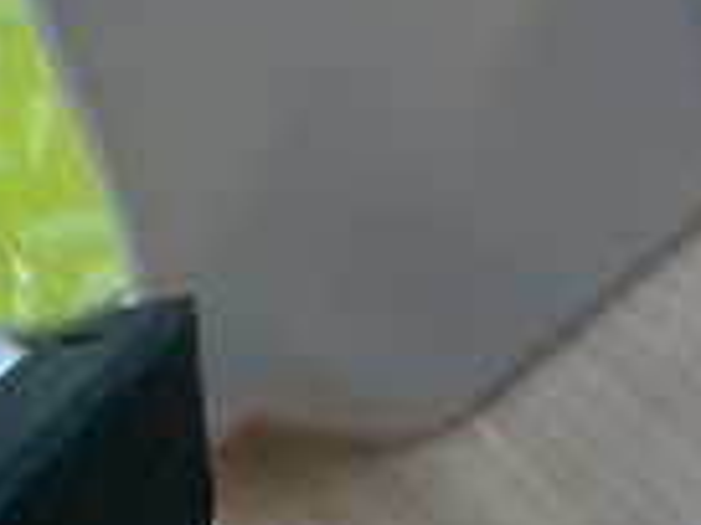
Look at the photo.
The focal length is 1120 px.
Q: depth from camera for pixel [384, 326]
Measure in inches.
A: 6.1 inches
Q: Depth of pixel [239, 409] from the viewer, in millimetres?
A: 147 millimetres
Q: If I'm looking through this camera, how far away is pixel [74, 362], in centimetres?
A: 8.4 centimetres
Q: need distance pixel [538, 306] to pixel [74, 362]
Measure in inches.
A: 4.2 inches
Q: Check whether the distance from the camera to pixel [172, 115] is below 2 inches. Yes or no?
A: No
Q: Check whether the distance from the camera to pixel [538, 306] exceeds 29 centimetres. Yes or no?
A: No
